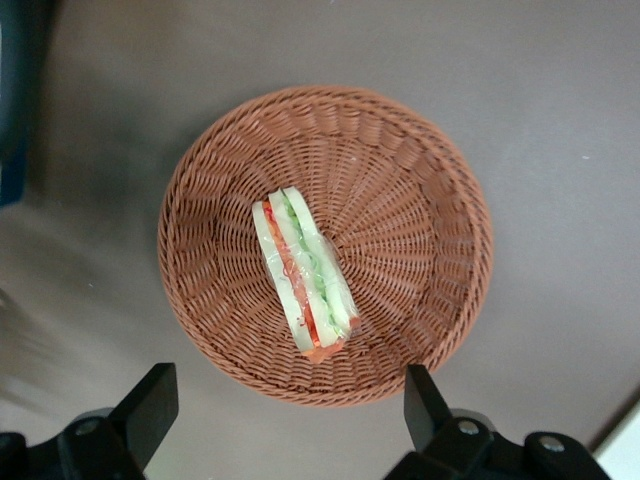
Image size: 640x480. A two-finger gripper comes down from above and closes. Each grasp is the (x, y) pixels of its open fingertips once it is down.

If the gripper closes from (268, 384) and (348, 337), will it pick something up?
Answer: No

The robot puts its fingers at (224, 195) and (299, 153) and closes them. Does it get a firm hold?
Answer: No

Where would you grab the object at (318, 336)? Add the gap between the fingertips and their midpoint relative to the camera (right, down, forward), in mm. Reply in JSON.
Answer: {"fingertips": [[281, 346], [364, 277]], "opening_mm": 89, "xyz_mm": [-1, 53, 302]}

